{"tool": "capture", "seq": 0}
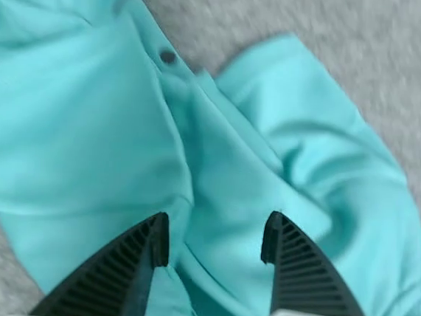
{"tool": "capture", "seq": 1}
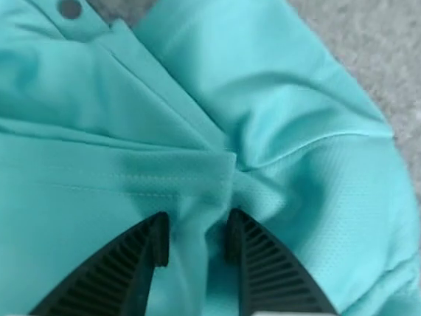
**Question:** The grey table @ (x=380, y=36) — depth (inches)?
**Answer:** 5.8 inches

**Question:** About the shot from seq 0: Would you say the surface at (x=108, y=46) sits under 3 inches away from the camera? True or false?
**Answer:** false

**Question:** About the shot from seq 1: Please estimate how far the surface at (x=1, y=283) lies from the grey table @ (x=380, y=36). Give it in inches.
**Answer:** 7.3 inches

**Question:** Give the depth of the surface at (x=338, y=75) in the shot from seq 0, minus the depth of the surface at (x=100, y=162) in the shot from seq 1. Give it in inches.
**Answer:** 2.1 inches

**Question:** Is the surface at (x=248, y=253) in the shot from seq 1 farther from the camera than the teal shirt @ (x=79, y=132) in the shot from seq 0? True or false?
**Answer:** false

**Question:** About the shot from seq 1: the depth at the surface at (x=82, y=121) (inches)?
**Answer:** 5.3 inches

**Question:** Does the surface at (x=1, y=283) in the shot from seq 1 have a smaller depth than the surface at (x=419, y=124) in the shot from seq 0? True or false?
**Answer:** true

